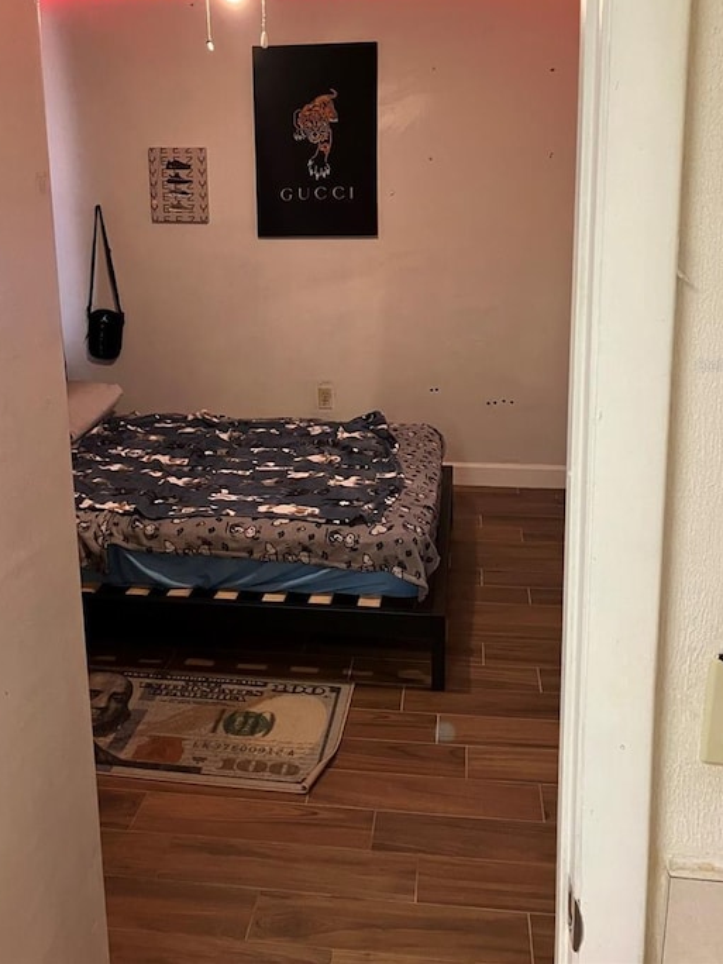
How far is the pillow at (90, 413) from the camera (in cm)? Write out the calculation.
Endpoints: (73, 381), (73, 441)
Physical size ≈ 28.4 cm
Size in the image = 441 − 381 = 60 px
Focal length ≈ 970 px
Distance from the camera = focal length × physical size / size in the image = 970 × 28.4 / 60 = 459.1 cm
